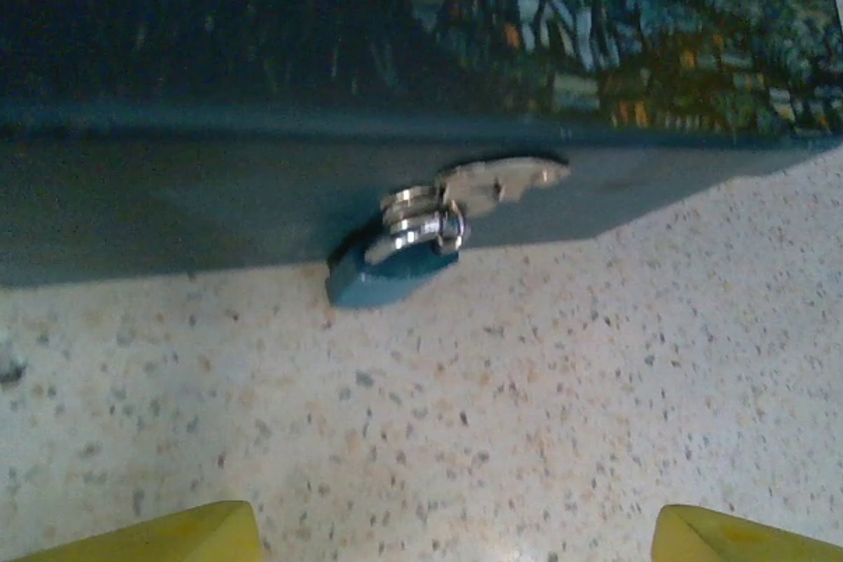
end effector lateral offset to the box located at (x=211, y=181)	Left by 30 millimeters.
